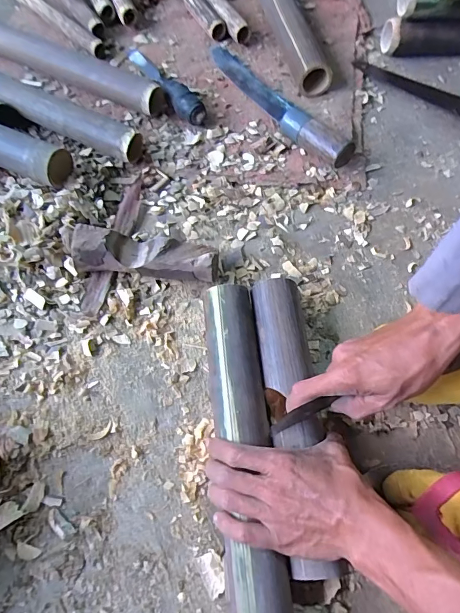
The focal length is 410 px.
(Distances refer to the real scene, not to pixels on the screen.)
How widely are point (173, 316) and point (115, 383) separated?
0.10m

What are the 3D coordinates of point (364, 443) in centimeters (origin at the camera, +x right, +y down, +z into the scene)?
(13.8, 14.2, 42.0)

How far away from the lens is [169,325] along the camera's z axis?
467mm

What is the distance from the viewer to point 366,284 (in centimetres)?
50.1

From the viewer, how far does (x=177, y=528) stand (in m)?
0.38

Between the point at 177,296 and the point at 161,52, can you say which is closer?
the point at 177,296

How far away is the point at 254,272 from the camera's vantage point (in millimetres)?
503

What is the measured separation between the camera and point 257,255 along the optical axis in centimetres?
51.2

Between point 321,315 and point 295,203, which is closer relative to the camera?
point 321,315

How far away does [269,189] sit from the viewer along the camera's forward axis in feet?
1.81

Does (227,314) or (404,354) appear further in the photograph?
(227,314)

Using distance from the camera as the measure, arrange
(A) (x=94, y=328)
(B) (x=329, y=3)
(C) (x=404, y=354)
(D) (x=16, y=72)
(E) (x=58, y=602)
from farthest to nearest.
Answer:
1. (B) (x=329, y=3)
2. (D) (x=16, y=72)
3. (A) (x=94, y=328)
4. (E) (x=58, y=602)
5. (C) (x=404, y=354)

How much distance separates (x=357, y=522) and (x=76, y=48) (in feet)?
2.45

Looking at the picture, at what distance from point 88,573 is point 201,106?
560 mm

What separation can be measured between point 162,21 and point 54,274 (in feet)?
1.64

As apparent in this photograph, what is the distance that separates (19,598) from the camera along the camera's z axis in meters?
0.36

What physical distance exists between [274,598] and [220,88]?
2.084ft

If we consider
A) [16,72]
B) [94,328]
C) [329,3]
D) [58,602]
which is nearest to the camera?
[58,602]

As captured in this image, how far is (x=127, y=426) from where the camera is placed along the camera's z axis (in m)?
0.42

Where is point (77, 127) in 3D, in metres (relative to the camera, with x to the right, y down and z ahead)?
(-0.202, -0.237, 0.539)

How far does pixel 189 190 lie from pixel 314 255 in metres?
0.19

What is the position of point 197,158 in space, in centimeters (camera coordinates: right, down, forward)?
(-4.5, -20.3, 56.2)

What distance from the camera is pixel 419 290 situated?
0.901ft
